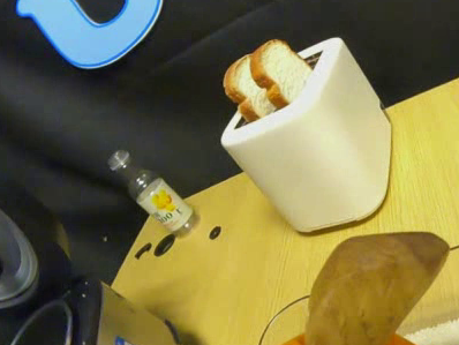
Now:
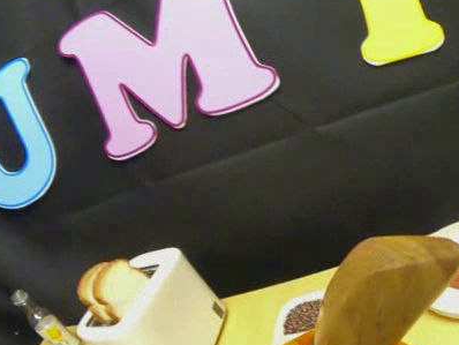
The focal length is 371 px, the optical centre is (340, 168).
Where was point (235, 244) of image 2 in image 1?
[381, 56]
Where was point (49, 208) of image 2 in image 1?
[150, 54]
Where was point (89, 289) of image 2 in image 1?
[244, 72]
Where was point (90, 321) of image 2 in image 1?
[243, 119]
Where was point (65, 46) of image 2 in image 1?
out of view
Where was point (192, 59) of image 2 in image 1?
out of view
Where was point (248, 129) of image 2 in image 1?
out of view
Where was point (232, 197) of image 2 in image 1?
[380, 7]
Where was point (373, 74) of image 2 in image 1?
out of view
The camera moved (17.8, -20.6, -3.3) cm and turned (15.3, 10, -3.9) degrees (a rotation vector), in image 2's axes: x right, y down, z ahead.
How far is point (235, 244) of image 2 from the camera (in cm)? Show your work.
Same point in image 1: (381, 56)
Lens distortion: too large to triangulate
Depth by eye ≈ 69.7 cm
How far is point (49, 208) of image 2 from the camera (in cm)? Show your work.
Same point in image 1: (150, 54)
Lens distortion: too large to triangulate
Depth by eye ≈ 59.6 cm
